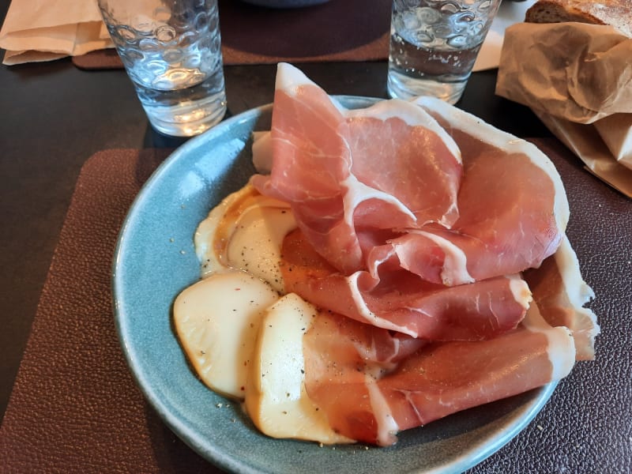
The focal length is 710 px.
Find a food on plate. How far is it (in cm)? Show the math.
Location: (382, 269)
Edge pixels: (174, 307), (569, 244)
Apparent size = √((569 − 174)² + (307 − 244)²) = 400 px
Physical size ≈ 19.0 cm
Distance from the camera = focal length × physical size / apparent size = 710 × 19.0 / 400 = 33.7 cm
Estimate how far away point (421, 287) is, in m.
0.341
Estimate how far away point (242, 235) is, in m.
0.373
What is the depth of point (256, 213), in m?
0.381
